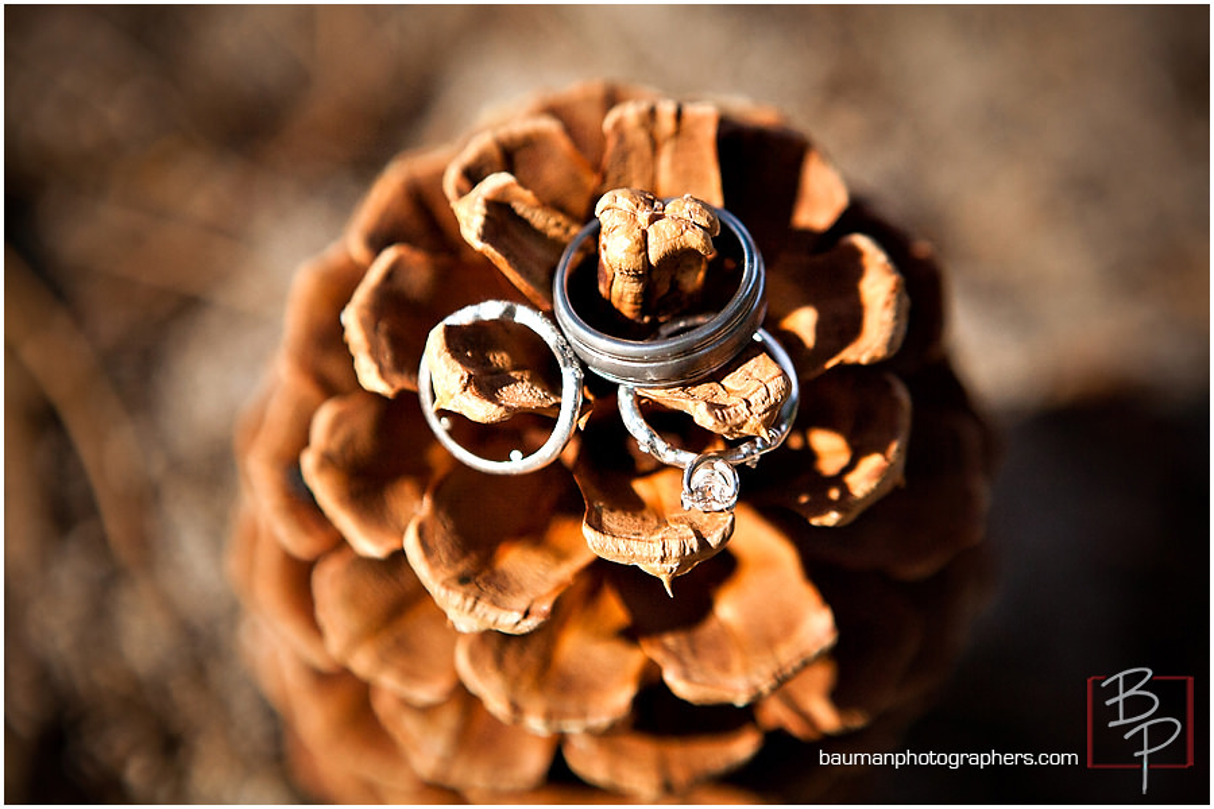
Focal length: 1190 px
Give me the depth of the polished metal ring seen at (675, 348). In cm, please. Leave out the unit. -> 12.4
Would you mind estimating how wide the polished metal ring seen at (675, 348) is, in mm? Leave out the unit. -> 21
